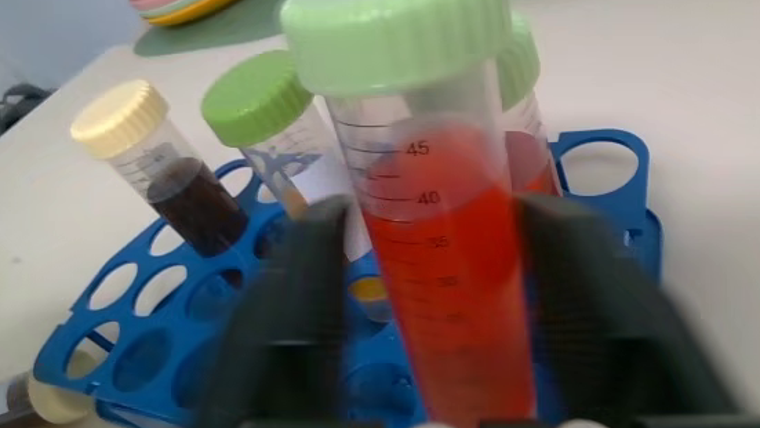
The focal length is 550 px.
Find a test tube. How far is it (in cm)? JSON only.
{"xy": [123, 129], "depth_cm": 19.0}
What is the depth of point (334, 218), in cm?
10.5
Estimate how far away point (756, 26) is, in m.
0.27
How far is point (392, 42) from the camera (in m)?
0.08
